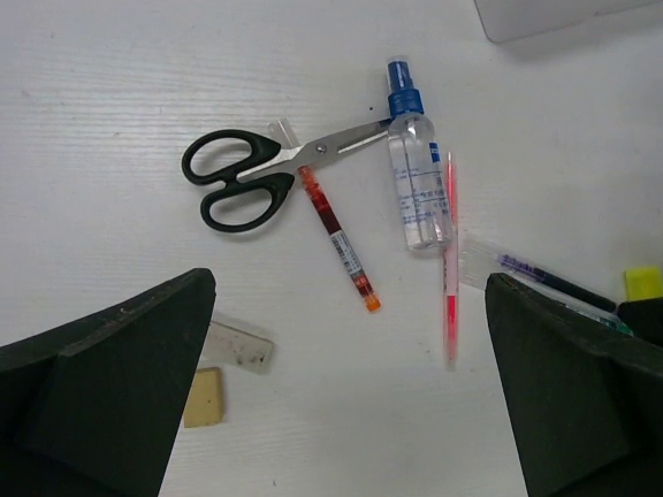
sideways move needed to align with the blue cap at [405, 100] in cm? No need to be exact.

3 centimetres to the right.

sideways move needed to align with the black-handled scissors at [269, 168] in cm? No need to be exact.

5 centimetres to the left.

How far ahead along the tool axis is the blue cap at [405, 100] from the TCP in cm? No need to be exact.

Roughly 17 centimetres.

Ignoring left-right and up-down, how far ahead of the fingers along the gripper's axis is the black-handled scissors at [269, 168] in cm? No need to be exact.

Roughly 13 centimetres.

